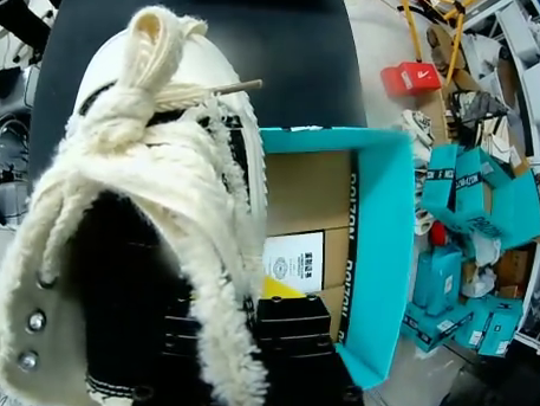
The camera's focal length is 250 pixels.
Give me the direct distance from the spot at pixel (383, 162) to the spot at pixel (65, 83). Answer in m. -> about 0.591 m
How far is the spot at pixel (103, 26) located from the spot at pixel (366, 336)? Answer in m. -> about 0.780 m
Estimate the true distance between the spot at pixel (418, 166) and the spot at pixel (291, 277). Answer in m. -> about 1.212 m
Say the depth of the spot at pixel (383, 162). Answer in m. -> about 0.339 m
What depth would a depth sensor at the camera report for the spot at pixel (65, 83)? Answer in m. -> about 0.319 m
How far off is the spot at pixel (291, 277) from whoever took this picture? Answer in m. -> about 0.426 m
Distance from camera to the spot at pixel (418, 166): does it exceed 2.1 m? (Y/N) -> N
